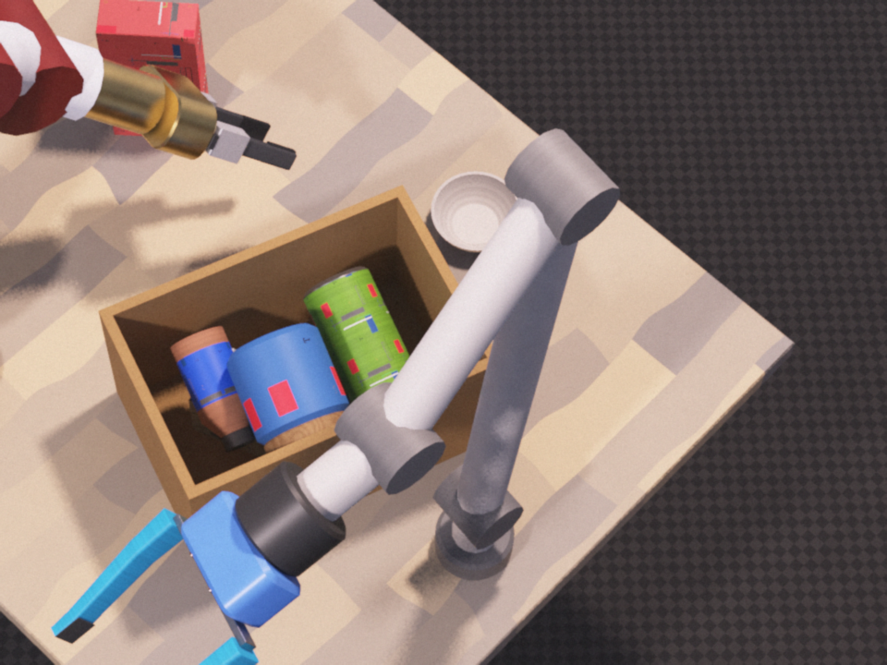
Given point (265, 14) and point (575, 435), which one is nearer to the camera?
point (575, 435)

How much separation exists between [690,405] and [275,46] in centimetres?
57.2

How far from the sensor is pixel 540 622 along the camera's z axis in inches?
112.12

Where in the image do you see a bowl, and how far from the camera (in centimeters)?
[470,209], 228.4 centimeters

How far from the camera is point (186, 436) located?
85.31 inches

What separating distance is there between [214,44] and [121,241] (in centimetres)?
24.6

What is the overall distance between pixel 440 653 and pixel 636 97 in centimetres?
129.9

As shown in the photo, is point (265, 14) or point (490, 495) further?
point (265, 14)

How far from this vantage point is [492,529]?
2.017 meters

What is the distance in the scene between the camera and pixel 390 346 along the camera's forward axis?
2.080m

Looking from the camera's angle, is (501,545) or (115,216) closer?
(501,545)

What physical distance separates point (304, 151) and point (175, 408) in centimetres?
30.9

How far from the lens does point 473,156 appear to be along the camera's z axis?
231.6 centimetres

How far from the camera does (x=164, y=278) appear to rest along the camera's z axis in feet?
7.362

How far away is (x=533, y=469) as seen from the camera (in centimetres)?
216.6

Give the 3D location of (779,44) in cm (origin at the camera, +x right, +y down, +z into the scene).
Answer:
(47.3, -40.6, 323.9)

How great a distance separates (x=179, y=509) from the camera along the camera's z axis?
207.6cm

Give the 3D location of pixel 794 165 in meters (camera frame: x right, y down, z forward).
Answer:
(0.481, -0.229, 3.152)

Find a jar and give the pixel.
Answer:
[287, 385]
